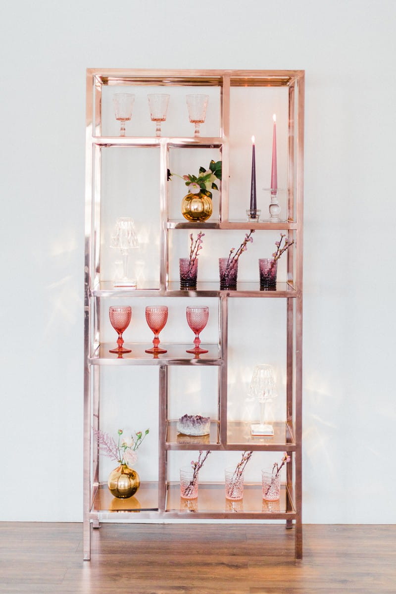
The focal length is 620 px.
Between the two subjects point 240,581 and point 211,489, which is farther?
point 211,489

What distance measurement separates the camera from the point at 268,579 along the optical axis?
2.29 meters

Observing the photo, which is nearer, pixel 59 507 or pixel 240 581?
pixel 240 581

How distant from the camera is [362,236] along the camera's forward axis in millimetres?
2721

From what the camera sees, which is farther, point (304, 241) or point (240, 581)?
point (304, 241)

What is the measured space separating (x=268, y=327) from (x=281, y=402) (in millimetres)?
338

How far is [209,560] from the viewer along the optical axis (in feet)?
7.97

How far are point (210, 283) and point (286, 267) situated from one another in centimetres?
36

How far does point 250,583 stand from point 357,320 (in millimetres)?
1171

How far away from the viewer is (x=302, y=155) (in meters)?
2.39

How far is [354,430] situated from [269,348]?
1.74 ft

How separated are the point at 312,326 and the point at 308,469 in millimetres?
638

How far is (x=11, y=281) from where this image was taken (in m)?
2.75

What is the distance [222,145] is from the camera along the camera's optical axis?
2.40 meters

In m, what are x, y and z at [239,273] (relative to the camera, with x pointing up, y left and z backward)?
(0.10, -0.18, -2.75)

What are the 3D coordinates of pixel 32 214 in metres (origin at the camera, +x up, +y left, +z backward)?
(0.36, 0.72, -2.73)

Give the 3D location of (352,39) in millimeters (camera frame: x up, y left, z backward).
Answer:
(1096, -659, -2660)

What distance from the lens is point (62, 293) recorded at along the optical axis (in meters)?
2.75

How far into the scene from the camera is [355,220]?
2.72 m

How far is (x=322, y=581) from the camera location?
2283 mm

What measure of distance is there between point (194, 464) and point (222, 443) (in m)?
0.21
